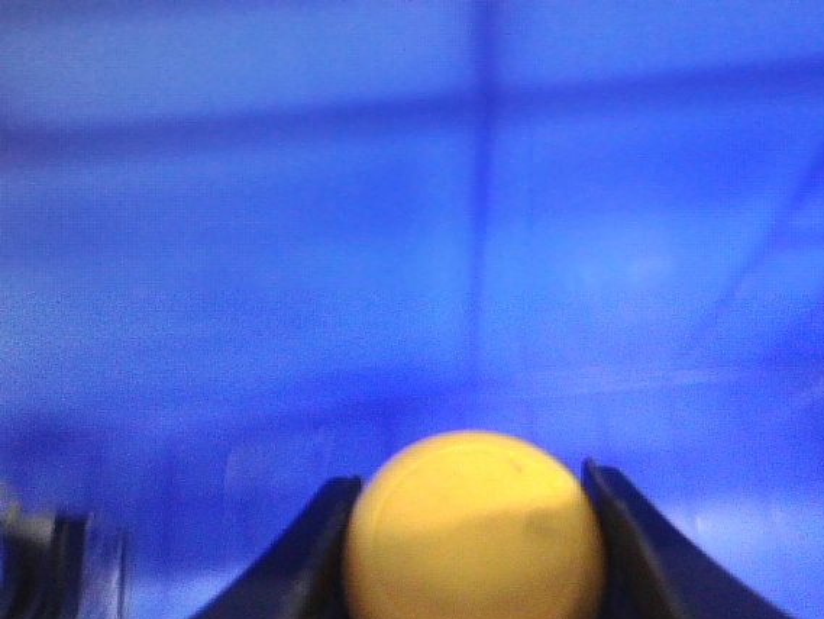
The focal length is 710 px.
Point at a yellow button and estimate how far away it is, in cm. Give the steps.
Position in the image: (474, 557)
Edge pixels: (343, 563), (603, 563)
Size in the image = 603 - 343 = 260 px
Real size ≈ 3.4 cm
Distance from the camera = focal length × real size / size in the image = 710 × 3.4 / 260 = 9.3 cm
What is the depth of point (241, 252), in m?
0.139
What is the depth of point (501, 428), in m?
0.224
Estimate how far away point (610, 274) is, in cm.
16.5
